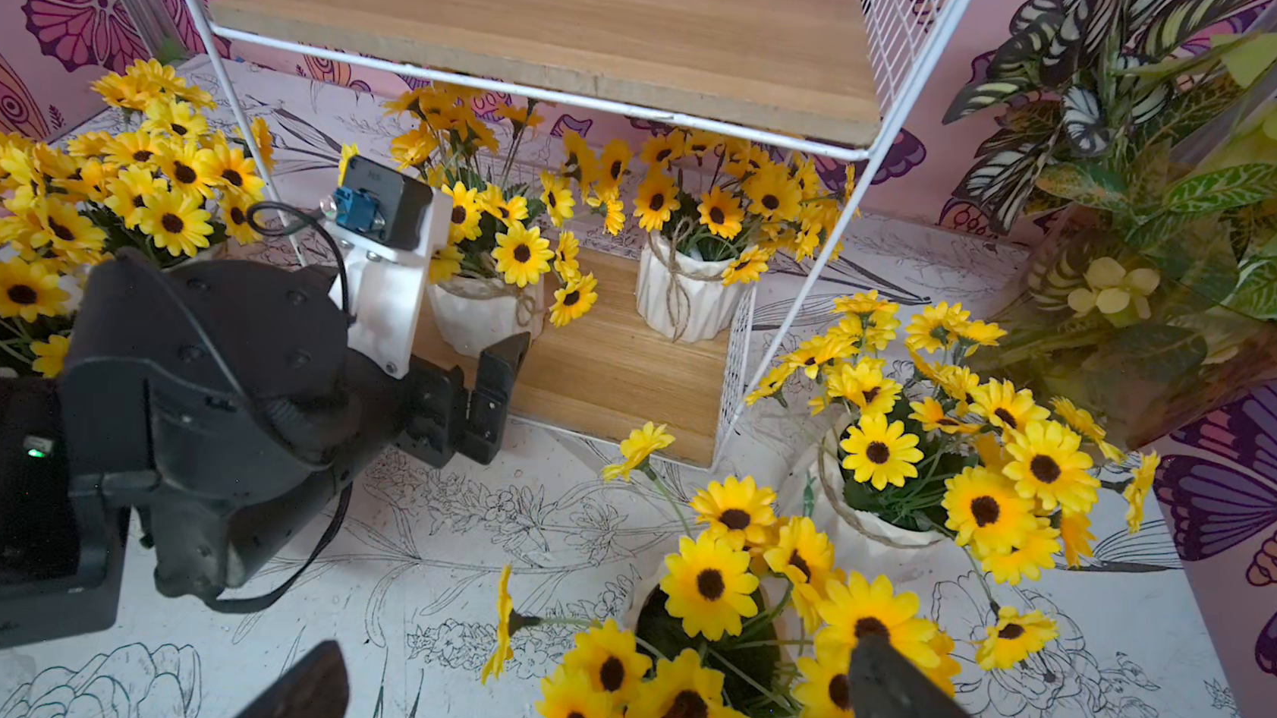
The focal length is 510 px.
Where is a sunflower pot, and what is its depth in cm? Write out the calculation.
Pixel: (684, 300)
Edge pixels: (637, 278), (735, 309)
Span in the image = √((735 − 637)² + (309 − 278)²) = 103 px
True span ≈ 8.6 cm
Distance from the camera = focal length × true span ÷ span in the image = 510 × 8.6 ÷ 103 = 42.6 cm
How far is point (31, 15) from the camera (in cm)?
58.3
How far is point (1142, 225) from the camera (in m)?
0.303
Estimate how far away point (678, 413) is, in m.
0.412
